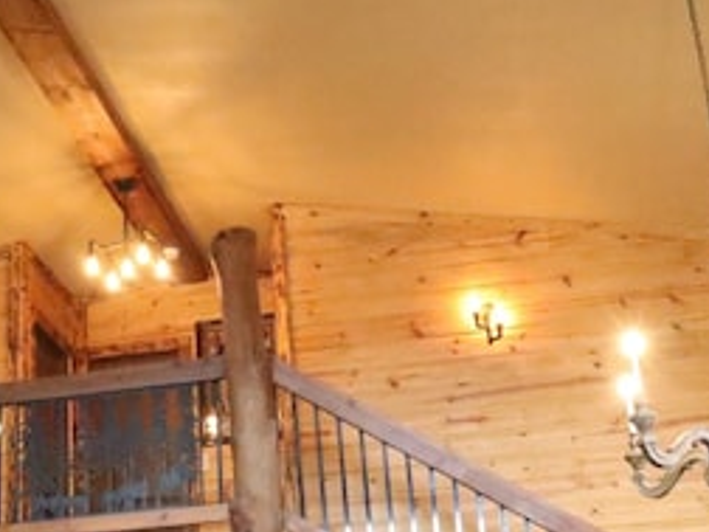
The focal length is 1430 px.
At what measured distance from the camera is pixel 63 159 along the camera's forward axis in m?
9.22

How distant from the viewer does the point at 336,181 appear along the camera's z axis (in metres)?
9.31

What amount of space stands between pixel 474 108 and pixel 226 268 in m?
1.64

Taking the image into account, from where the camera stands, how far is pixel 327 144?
8771 mm

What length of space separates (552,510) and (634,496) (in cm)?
191

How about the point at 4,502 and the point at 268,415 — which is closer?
the point at 268,415

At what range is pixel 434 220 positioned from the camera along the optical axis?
9584mm

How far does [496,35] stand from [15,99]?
2951 mm

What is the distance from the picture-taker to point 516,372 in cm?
906

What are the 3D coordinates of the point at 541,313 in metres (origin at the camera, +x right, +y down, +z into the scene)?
(1.16, 0.31, 9.20)

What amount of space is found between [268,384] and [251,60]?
177 cm

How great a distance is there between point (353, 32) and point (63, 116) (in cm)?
220

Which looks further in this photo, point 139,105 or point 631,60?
point 139,105

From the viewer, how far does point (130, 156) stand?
9.10 metres

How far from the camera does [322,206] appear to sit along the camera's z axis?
973 centimetres

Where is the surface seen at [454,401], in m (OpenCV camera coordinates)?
(0.62, 0.85, 9.06)

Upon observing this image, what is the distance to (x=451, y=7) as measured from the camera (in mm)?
6913

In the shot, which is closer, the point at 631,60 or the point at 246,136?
the point at 631,60

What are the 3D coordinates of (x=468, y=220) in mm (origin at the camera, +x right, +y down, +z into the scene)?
(730, -287, 9530)

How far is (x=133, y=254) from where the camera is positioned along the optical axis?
914 cm

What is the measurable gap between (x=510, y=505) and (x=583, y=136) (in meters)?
2.19
